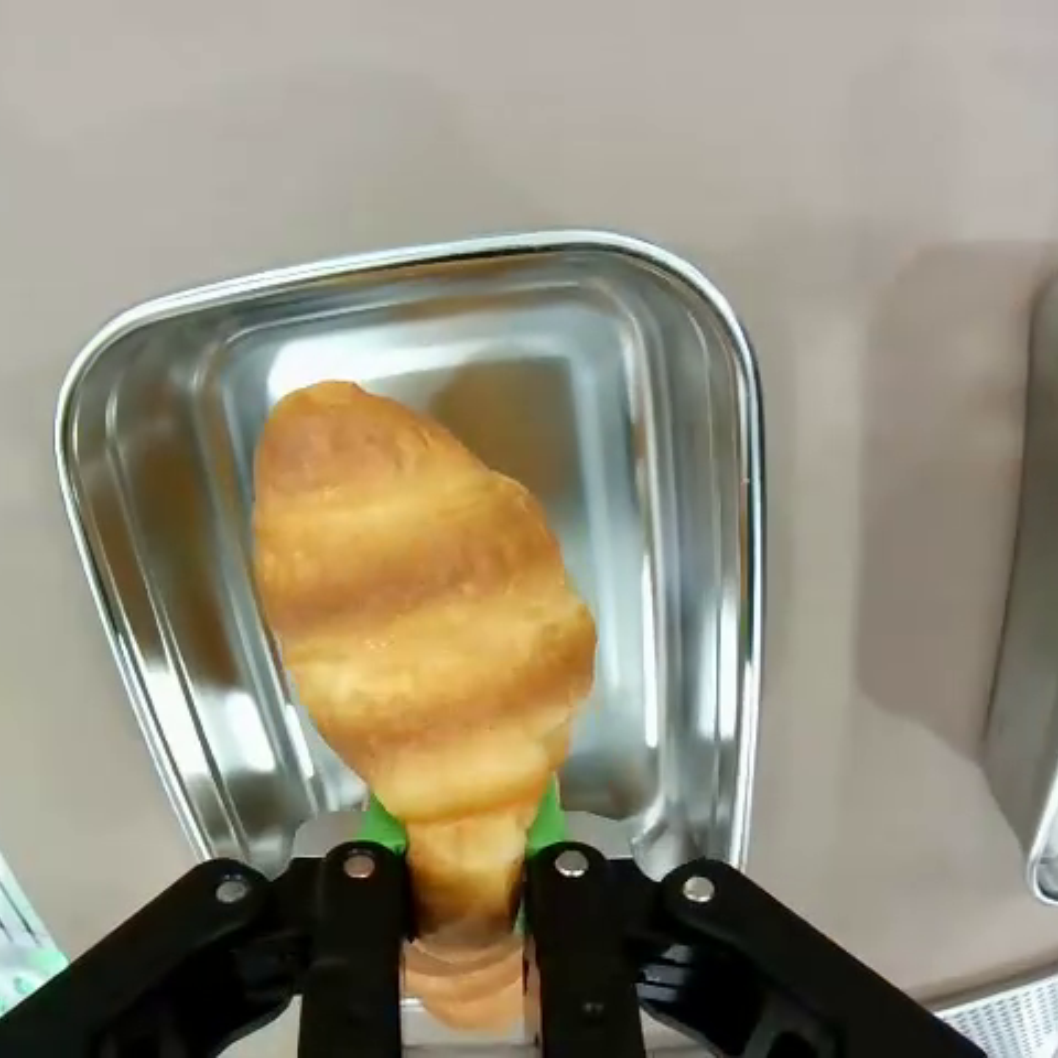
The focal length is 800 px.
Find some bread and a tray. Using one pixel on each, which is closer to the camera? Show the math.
Bread: at (430, 627), depth ≈ 10.5 cm
Tray: at (578, 353), depth ≈ 17.5 cm
Comparison: 10.5 < 17.5
Closer: bread
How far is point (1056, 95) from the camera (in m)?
0.141
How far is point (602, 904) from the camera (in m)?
0.091
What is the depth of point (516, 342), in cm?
17.5
